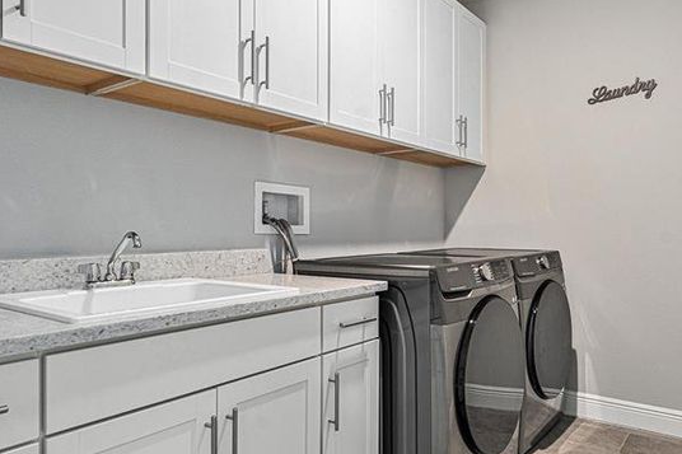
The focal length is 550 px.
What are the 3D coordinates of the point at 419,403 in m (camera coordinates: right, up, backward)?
(0.27, -0.60, -1.83)

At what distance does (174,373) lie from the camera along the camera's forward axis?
1273mm

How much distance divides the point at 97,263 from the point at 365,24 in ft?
4.79

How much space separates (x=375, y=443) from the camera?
1.84 m

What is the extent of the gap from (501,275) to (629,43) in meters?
1.62

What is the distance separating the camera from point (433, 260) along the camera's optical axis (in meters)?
2.37

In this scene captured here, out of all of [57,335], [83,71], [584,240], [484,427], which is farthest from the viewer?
[584,240]

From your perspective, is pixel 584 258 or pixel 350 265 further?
pixel 584 258

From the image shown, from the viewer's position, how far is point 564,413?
3047mm

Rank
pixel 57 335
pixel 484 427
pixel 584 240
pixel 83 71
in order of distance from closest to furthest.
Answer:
pixel 57 335 → pixel 83 71 → pixel 484 427 → pixel 584 240

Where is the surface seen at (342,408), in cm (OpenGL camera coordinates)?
(1, -57, -172)

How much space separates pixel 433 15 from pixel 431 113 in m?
0.52

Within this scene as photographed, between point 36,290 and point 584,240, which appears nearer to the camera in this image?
point 36,290

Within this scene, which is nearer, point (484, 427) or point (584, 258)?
point (484, 427)

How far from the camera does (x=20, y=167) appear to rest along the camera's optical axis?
1.66 m

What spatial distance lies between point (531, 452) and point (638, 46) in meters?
2.19

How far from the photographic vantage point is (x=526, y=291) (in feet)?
8.16

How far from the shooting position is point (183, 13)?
1.67m

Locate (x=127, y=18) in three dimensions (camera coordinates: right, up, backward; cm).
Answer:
(-58, 57, -155)

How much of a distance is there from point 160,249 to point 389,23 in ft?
4.74

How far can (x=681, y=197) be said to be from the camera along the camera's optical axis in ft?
8.88

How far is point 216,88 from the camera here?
5.81 feet

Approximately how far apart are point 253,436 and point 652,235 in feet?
7.80
